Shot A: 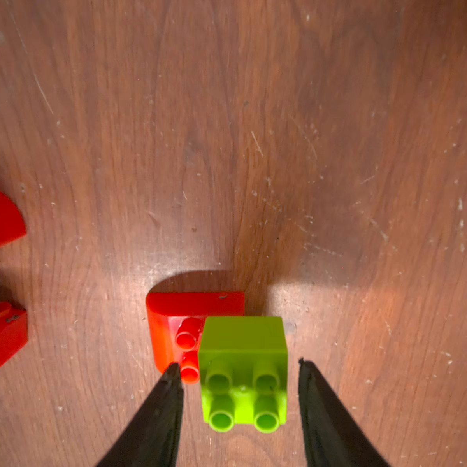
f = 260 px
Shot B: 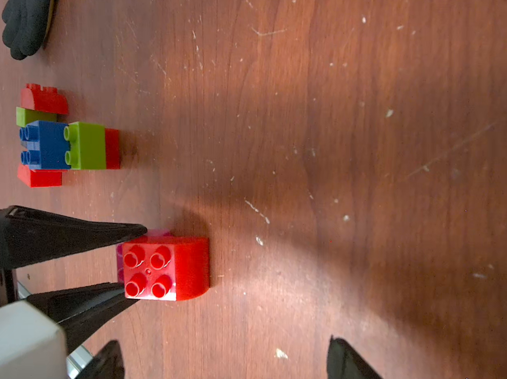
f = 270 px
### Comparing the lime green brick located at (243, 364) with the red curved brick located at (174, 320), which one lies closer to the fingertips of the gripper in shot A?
lime green brick

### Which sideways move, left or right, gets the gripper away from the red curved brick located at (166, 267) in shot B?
right

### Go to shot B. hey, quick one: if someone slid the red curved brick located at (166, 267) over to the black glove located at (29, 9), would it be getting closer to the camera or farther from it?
farther

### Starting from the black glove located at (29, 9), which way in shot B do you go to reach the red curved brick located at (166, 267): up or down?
down

